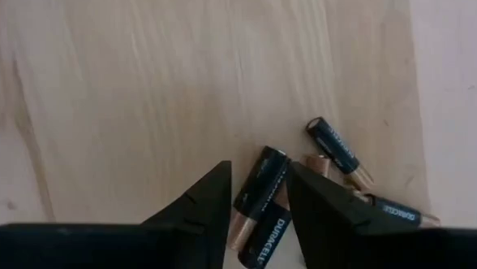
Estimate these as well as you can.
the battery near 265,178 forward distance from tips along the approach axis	0.7cm.
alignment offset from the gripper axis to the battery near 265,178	0.3cm right / 0.8cm down.
